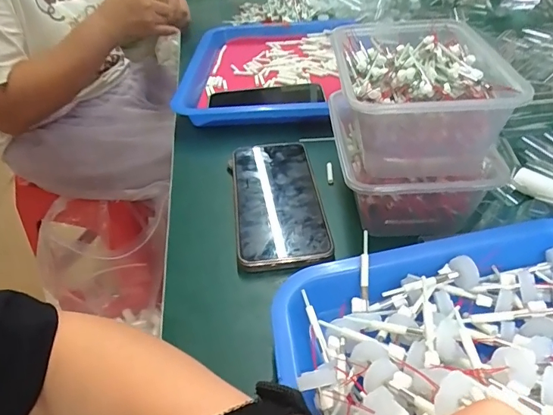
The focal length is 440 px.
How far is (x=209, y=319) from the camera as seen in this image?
0.323 meters

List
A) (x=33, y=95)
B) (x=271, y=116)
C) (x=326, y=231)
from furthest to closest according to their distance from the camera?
(x=33, y=95) > (x=271, y=116) > (x=326, y=231)

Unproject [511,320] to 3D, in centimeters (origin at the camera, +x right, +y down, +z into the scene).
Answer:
(13.6, 6.5, 25.2)

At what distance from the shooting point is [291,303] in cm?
28.7

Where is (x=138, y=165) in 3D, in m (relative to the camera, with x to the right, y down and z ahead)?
(-0.261, -0.079, 0.823)

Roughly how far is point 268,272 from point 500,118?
0.196m

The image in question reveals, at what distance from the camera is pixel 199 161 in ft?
1.540

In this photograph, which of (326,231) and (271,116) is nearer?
(326,231)

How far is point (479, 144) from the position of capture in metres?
0.310

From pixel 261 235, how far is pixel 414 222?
0.433 feet

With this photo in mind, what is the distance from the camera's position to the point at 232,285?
1.098 feet

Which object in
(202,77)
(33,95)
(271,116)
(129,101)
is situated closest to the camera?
(271,116)

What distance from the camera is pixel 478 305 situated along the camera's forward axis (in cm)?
26.7

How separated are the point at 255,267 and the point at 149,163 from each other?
1.781 feet

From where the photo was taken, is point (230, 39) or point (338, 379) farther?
point (230, 39)

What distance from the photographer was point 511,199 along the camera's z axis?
0.391m

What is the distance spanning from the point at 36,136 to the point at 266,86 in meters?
0.439

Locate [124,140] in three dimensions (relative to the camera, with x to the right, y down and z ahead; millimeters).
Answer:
(-281, -124, 805)

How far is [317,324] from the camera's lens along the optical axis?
10.62 inches

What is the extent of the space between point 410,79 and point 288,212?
0.145m

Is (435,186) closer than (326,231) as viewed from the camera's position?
Yes

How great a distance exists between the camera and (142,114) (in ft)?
2.654

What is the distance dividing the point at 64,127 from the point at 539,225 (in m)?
0.744
